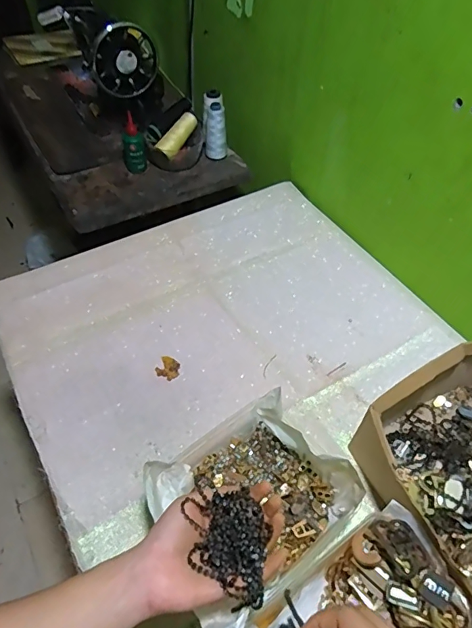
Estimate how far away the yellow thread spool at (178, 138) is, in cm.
93.8
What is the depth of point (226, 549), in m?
0.367
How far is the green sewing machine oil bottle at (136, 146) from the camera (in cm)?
91.4
